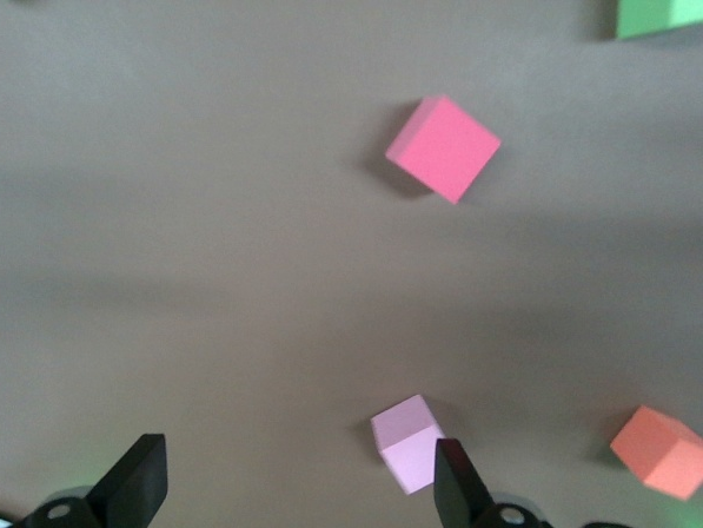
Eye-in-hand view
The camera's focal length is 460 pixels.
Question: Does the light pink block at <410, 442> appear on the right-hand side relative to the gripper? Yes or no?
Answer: yes

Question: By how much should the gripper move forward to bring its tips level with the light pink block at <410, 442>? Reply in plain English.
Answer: It's 27.6 cm.

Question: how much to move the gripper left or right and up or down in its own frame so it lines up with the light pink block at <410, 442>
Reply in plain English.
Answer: Go 8.9 cm to the right and 11.5 cm down.

